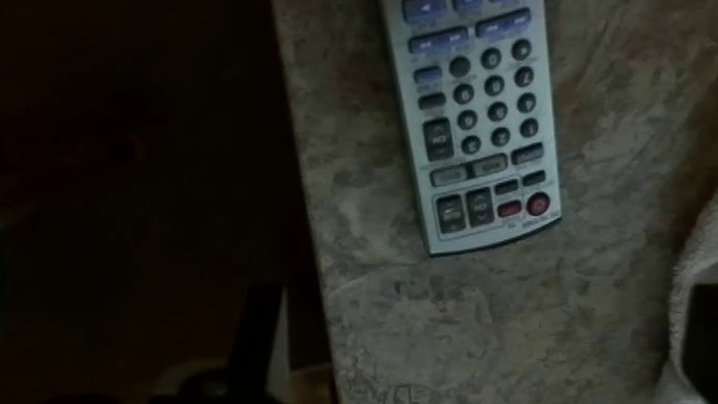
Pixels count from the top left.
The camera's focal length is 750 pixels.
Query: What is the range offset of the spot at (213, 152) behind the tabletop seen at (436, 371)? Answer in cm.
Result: Around 51.5 cm.
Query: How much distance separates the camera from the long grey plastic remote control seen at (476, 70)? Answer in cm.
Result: Around 23.2 cm.
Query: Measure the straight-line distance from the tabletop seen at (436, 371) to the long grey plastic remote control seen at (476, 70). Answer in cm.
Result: Around 12.6 cm.
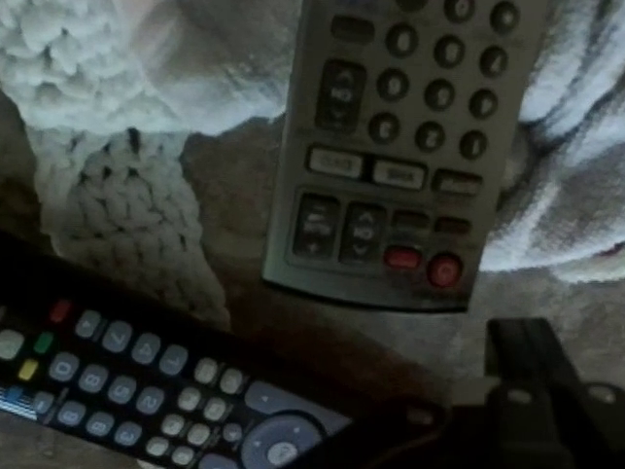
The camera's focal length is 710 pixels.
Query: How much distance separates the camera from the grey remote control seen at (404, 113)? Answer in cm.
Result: Around 14.7 cm.
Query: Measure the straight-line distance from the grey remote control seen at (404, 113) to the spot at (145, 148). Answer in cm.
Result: Around 8.9 cm.
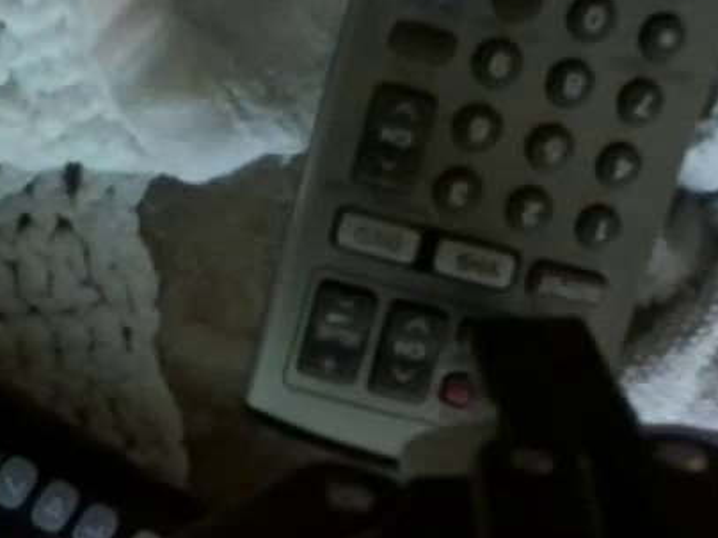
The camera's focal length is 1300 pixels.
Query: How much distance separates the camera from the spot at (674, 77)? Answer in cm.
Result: Around 17.2 cm.
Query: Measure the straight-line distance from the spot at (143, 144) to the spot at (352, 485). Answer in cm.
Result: Around 9.3 cm.
